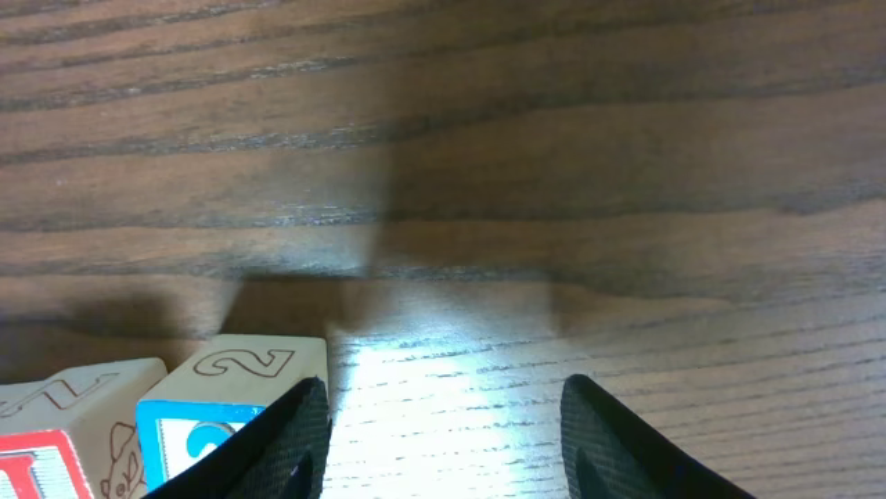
In this wrist-cam shot, is the block at (216, 392) on the left or the right side of the fingers? Tell me briefly. Left.
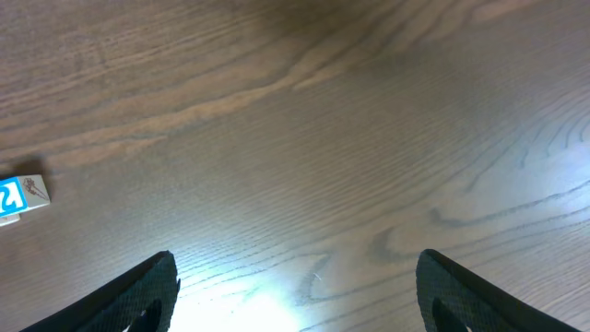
In this wrist-cam shot, is the block at (23, 190) on the left or the right side of the fingers? Tell me briefly. Left.
